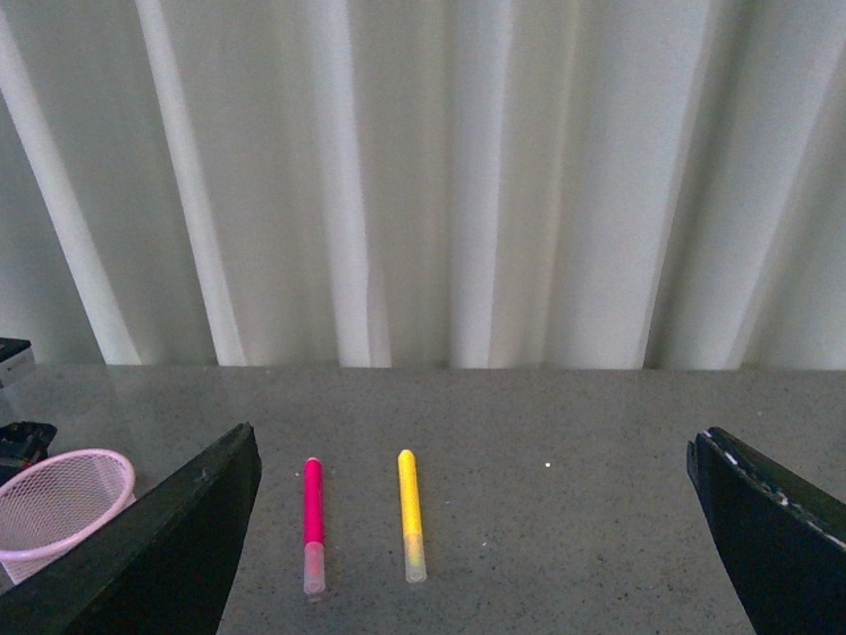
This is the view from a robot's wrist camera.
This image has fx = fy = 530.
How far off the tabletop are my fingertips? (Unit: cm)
29.0 centimeters.
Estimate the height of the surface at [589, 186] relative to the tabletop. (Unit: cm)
22.1 centimeters.
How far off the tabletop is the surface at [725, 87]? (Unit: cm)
31.9 centimeters.
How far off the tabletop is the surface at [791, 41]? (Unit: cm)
35.9 centimeters.
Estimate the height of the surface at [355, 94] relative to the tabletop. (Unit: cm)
31.8 centimeters.
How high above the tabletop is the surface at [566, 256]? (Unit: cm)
13.5 centimeters.
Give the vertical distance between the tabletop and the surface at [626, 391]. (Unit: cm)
0.0 centimeters.
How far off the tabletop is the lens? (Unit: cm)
35.6 centimeters.
